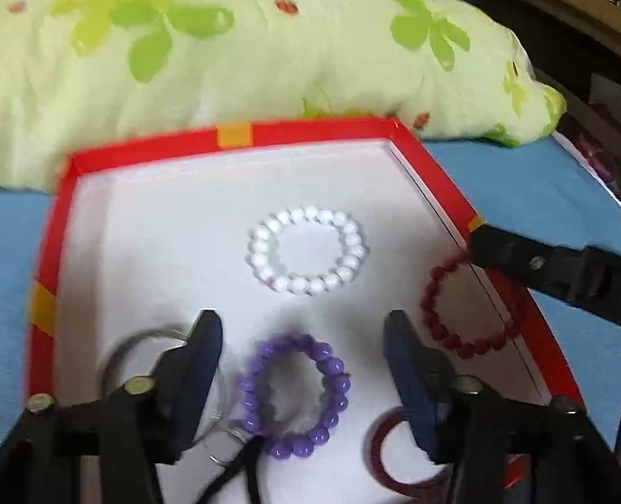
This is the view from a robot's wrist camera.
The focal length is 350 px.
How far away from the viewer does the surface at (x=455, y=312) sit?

0.191 meters.

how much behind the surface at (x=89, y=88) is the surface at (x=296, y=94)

0.052 meters farther.

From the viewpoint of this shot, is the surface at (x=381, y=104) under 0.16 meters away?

No.

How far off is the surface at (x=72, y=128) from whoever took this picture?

It's roughly 0.184 meters from the lens.

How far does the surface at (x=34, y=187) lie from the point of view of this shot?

The depth is 0.200 meters.

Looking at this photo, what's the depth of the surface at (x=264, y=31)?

It's roughly 0.198 meters from the lens.

